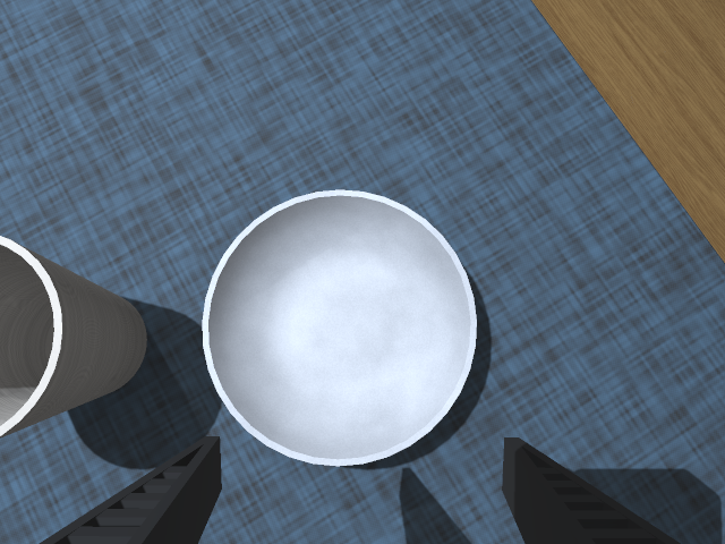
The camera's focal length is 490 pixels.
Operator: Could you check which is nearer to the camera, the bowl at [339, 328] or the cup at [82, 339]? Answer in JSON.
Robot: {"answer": "cup"}
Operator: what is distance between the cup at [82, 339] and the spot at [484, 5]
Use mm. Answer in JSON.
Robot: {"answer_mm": 285}
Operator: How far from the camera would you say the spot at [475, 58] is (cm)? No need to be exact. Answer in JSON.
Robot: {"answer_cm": 30}
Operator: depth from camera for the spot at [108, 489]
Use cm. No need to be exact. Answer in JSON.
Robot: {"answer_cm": 26}
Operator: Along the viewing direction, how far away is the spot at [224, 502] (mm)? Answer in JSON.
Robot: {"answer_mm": 257}
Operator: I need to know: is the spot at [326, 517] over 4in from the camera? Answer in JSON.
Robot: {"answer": true}
